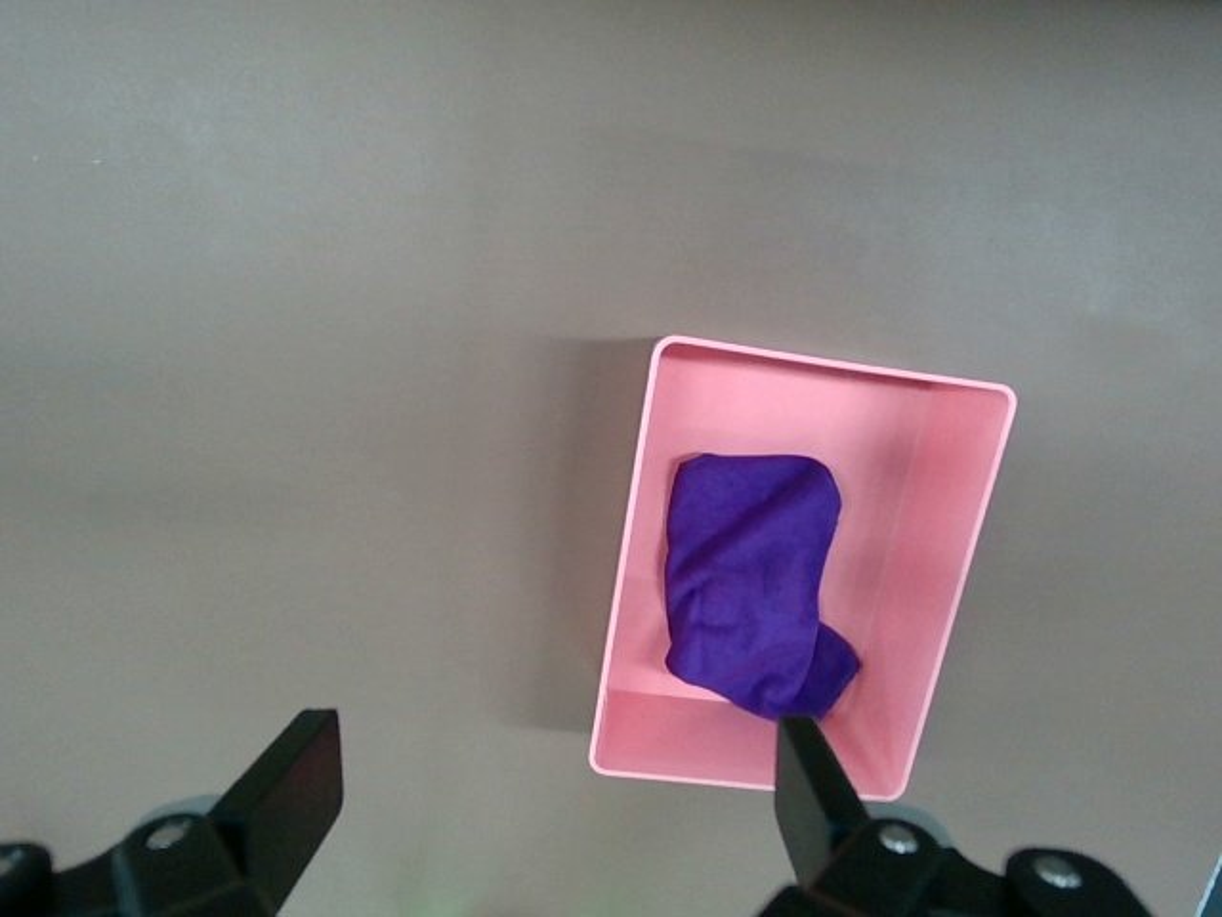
The span of the cloth near column 751, row 572 from edge to edge is 12.4 cm.
The segment joining the pink bin near column 938, row 553 and the cloth near column 751, row 572 has a length of 13.9 cm.
The z-distance from the camera to the cloth near column 751, row 572 is 58.5 cm.
